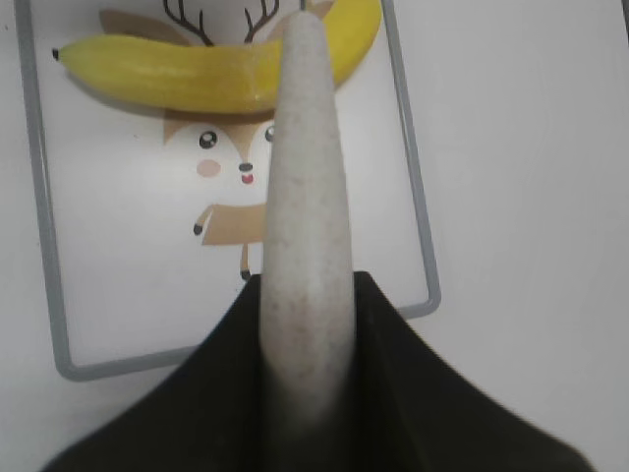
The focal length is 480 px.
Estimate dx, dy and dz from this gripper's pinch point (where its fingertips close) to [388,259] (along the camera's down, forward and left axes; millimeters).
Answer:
(-1, 170, -45)

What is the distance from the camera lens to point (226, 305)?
0.897 ft

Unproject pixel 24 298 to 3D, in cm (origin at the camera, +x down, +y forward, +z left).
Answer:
(4.3, 26.2, 15.7)

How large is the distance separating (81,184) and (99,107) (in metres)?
0.044

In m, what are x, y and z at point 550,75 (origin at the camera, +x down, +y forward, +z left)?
(-0.095, 0.323, -0.156)

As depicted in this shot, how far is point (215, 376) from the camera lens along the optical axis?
0.077 meters

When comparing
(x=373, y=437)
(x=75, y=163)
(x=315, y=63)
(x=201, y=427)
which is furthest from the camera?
(x=75, y=163)

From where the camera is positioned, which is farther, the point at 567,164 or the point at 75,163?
the point at 567,164

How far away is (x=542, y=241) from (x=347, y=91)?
0.518 feet

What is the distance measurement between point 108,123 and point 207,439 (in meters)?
0.248

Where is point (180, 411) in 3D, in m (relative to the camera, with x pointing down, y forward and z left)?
(0.027, 0.068, 0.019)

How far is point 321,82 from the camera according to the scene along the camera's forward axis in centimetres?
11.3

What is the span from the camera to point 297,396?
83 mm

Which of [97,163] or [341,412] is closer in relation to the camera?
[341,412]

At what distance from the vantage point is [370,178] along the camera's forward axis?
29.3 centimetres

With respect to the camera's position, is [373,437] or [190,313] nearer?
[373,437]

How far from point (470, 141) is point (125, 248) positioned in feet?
0.718

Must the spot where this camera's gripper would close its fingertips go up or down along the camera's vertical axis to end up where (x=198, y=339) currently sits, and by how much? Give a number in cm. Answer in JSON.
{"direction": "down", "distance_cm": 4.2}

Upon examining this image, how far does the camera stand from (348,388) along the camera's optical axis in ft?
0.286

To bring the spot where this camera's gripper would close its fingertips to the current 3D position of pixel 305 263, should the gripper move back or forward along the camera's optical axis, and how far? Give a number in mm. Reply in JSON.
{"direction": "back", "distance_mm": 32}

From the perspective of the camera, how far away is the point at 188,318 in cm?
27.0

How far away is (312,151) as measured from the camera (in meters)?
0.100

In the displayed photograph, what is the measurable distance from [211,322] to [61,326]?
7.8 centimetres

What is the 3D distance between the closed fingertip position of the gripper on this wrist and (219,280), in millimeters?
162

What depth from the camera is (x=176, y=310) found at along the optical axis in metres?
0.269

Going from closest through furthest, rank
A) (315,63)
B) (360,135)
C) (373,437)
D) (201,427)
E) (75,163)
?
1. (201,427)
2. (373,437)
3. (315,63)
4. (75,163)
5. (360,135)

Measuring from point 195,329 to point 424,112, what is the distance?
19.1 cm
